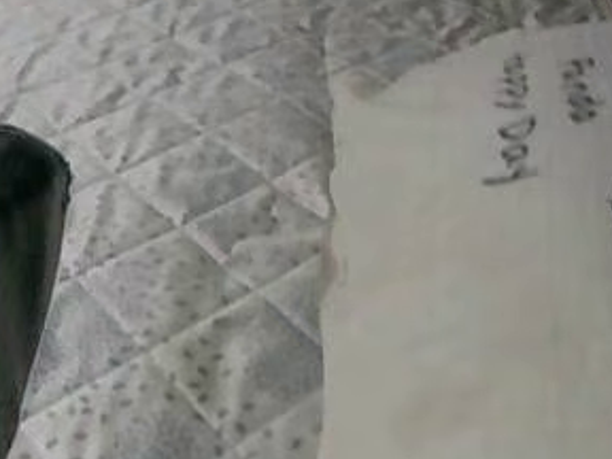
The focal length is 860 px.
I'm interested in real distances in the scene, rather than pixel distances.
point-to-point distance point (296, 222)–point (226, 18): 38 cm
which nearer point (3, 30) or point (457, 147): point (457, 147)
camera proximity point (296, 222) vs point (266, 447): point (266, 447)
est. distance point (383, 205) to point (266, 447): 17 cm
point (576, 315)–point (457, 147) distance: 16 cm
